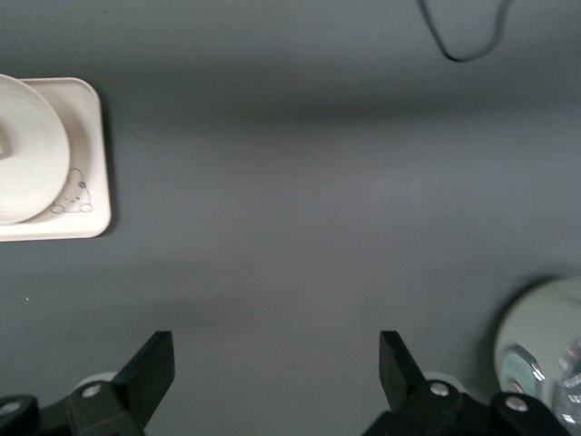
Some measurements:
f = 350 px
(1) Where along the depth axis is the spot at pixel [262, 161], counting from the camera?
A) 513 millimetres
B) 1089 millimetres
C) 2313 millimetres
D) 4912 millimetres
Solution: A
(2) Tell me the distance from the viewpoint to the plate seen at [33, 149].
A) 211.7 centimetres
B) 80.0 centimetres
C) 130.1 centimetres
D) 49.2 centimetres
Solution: D
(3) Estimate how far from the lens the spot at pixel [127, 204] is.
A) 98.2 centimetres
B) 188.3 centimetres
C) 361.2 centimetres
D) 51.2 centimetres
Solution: D
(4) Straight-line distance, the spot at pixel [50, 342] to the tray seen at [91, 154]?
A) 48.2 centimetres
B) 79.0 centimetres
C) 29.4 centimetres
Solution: C
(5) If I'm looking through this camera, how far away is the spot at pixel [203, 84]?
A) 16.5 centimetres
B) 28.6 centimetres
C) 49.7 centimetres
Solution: C
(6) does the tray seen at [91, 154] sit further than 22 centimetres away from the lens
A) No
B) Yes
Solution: B
